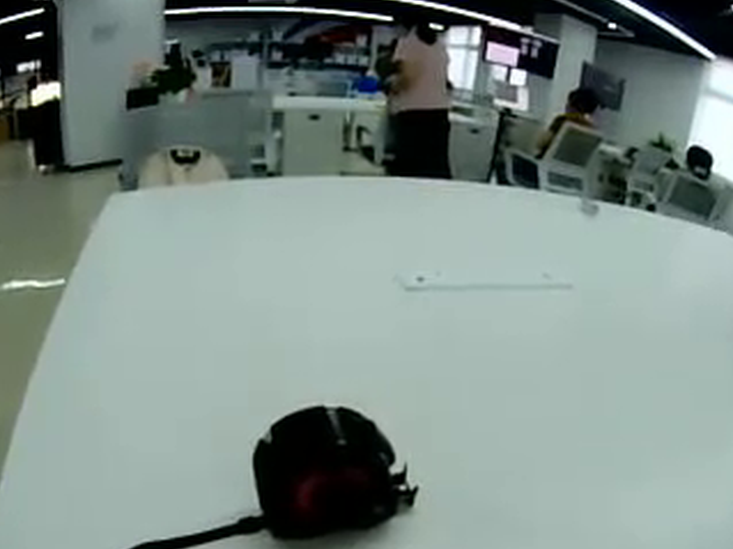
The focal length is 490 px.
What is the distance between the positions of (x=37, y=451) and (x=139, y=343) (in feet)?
0.55

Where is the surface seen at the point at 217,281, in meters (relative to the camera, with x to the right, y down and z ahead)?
(-0.190, 0.003, 0.608)

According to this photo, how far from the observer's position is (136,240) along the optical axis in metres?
0.73

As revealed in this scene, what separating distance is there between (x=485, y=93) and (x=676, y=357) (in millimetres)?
4181

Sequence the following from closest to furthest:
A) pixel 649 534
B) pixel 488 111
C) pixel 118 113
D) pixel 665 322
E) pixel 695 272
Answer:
pixel 649 534, pixel 665 322, pixel 695 272, pixel 488 111, pixel 118 113

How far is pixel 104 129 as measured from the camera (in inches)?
185.92

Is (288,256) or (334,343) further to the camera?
(288,256)

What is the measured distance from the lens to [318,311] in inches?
21.96

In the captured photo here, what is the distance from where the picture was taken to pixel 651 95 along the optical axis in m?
5.60

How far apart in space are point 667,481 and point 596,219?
0.94 metres

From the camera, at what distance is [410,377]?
45.8cm

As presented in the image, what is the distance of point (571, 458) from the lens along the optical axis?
377 mm

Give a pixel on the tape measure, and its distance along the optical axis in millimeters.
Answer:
(329, 469), 260 millimeters

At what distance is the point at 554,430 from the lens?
40.8 cm

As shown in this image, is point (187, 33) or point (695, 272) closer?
point (695, 272)

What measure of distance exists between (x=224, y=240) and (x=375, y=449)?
0.54 m

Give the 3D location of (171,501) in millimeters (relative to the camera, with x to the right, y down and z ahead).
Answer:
(-140, 153, 296)

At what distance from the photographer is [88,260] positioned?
0.66 m
